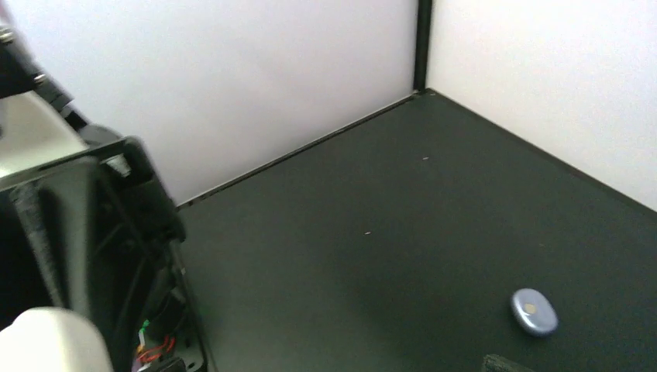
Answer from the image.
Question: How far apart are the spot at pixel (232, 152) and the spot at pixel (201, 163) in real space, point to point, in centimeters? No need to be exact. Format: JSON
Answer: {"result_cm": 7}

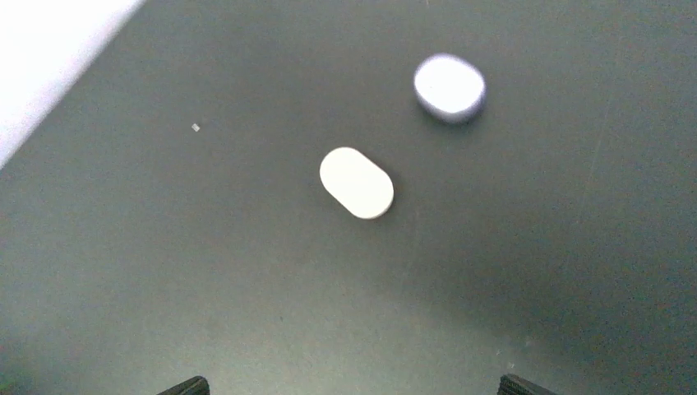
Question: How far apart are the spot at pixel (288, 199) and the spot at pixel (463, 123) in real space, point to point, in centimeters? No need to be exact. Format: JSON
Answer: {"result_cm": 16}

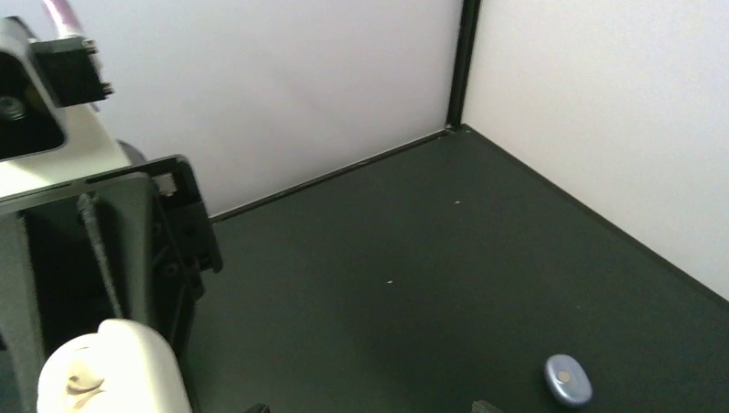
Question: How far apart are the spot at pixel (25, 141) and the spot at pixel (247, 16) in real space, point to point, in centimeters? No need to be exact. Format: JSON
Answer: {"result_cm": 56}

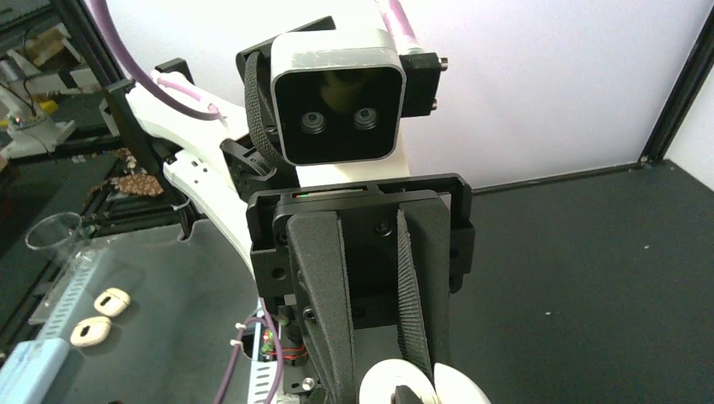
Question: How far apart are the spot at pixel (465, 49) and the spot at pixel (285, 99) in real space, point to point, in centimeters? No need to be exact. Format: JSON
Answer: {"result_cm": 58}

